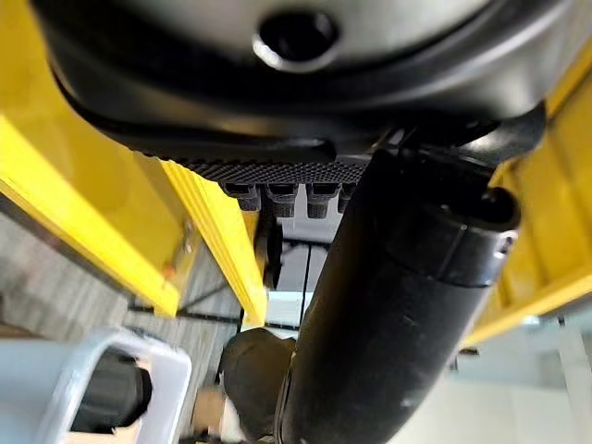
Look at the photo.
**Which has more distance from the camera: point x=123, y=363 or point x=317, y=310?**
point x=123, y=363

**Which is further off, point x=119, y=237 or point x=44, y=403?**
point x=119, y=237

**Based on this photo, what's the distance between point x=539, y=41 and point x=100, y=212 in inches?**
~35.9 in

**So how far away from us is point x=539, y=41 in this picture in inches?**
~1.5 in

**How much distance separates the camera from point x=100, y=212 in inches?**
~29.0 in

